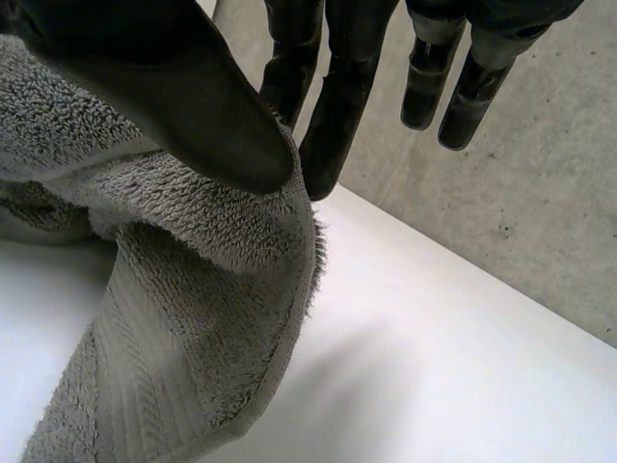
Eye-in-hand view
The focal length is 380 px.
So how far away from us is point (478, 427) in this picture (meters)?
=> Looks like 0.292 metres.
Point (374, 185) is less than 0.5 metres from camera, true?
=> no
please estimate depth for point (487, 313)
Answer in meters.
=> Its depth is about 0.485 metres.
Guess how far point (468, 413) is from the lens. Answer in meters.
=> It's roughly 0.304 metres from the lens.
